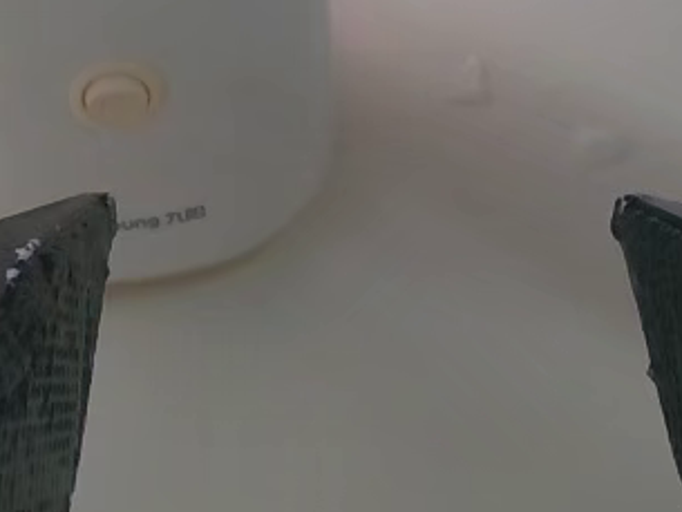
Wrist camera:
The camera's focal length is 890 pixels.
What's the distance to the button at (115,92) from the camera position? (Unit: inches) Roughly is fine. Don't use digits.
nine inches

How far off is pixel (300,184) from the button at (115,92)? (Unit: inches) Roughly is fine. Don't use digits.
three inches

how far away is pixel (14,23) from the camera in this shot
(Unit: inches) Roughly is fine. Don't use digits.
eight inches

Estimate depth: pixel (117,144). (Unit: inches) Roughly is fine. Don't use digits.
nine inches

How far away from the viewer does pixel (517,45) sit? (Unit: inches) Roughly is fine. Don't use digits.
fourteen inches

